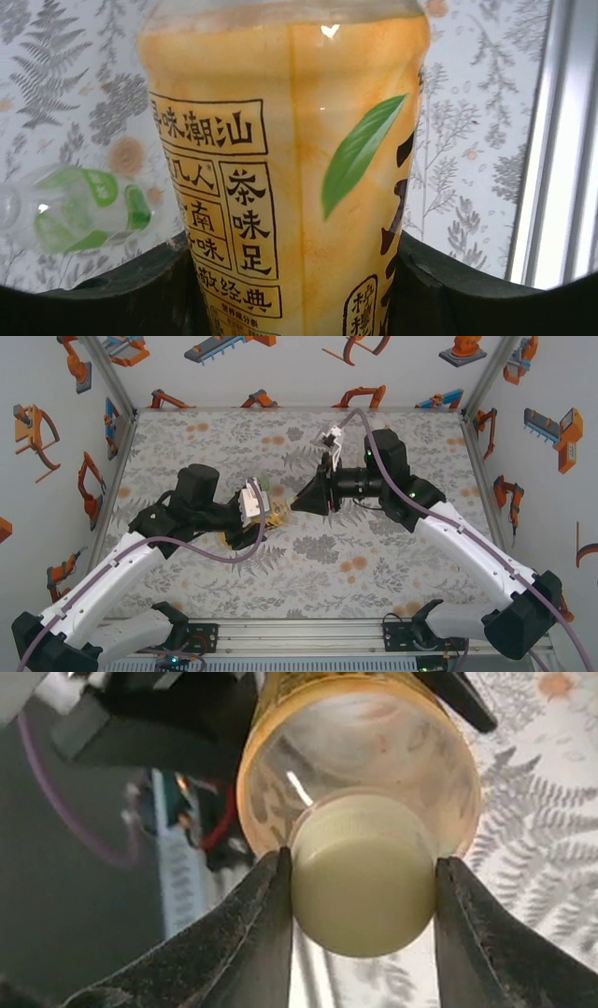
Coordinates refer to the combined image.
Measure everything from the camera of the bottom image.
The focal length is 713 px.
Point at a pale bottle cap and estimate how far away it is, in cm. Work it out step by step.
Position in the image: (362, 871)
Opposite edges: (360, 790), (368, 958)
Apparent size = sqrt((368 - 360)^2 + (958 - 790)^2) = 168 px
Real size ≈ 3.4 cm
Distance = focal length * real size / apparent size = 713 * 3.4 / 168 = 14.4 cm
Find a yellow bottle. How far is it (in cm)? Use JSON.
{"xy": [355, 726], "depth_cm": 17.0}
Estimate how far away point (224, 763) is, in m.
0.26
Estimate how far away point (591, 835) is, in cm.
42.9
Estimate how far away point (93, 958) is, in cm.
58.4
